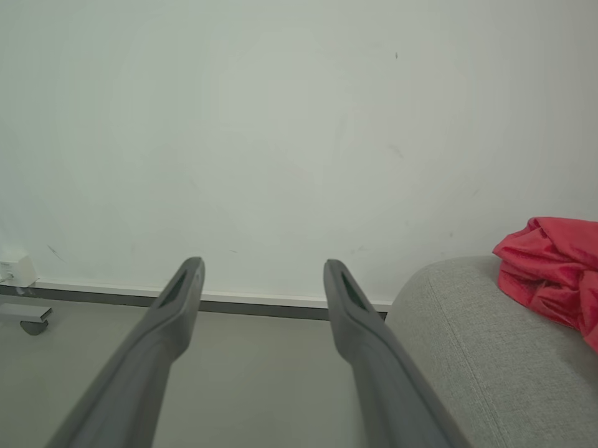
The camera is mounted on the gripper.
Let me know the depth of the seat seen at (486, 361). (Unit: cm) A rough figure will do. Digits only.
28
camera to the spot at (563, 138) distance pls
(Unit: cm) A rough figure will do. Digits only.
58
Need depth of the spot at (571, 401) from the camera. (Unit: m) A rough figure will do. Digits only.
0.23
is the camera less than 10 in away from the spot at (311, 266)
no
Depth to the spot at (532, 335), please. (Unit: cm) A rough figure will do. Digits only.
29
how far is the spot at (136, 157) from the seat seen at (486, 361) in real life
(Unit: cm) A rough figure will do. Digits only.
71
